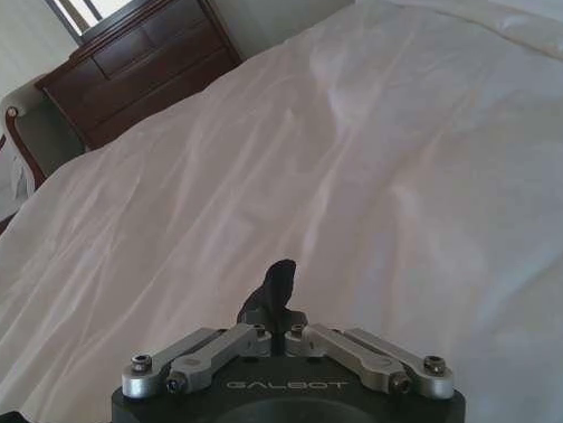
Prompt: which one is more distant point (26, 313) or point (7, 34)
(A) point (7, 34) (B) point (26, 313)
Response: A

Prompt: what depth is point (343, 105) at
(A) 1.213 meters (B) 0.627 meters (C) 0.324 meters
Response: B

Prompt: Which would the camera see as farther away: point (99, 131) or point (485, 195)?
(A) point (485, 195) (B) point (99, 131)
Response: B

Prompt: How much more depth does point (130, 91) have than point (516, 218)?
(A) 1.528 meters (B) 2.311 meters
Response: B

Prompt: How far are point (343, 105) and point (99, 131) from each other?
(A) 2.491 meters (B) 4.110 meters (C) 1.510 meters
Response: A

